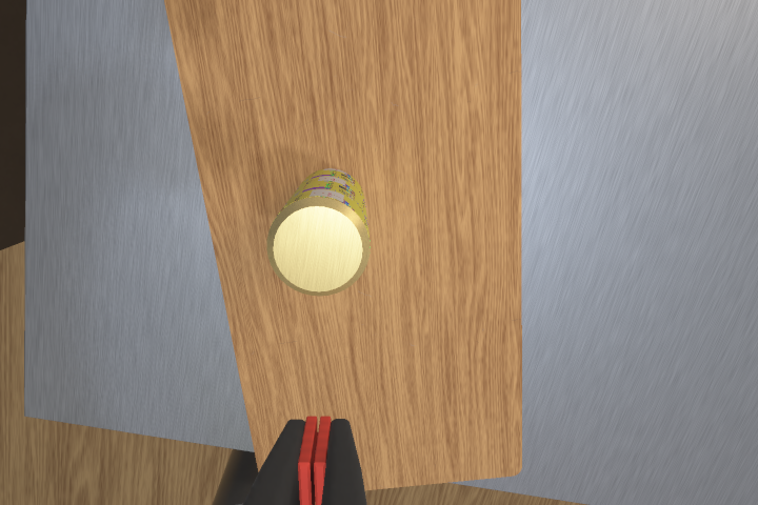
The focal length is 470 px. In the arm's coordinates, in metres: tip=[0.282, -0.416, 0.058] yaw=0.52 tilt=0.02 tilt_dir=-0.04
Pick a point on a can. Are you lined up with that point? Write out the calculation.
Can: at (321, 235)
Going straight down, the gripper lands at: (339, 257)
Offset right in the image ~ -0.008 m
Offset up in the image ~ 0.012 m
Image right, in the arm's axes = (cos(yaw), sin(yaw)) = (cos(0.52), sin(0.52)) = (0.868, 0.497)
Image up, in the arm's axes = (-sin(yaw), cos(yaw)) = (-0.497, 0.868)
Move = offset right * image right + offset up * image up = -0.008 * (0.868, 0.497) + 0.012 * (-0.497, 0.868) = (-0.013, 0.006) m
Goal = tip + move = (0.282, -0.416) + (-0.013, 0.006) = (0.269, -0.410) m
Length of the move = sqrt((-0.013)**2 + 0.006**2) = 0.014 m
Lined up (within 0.02 m)? 0.014 < 0.02, so yes
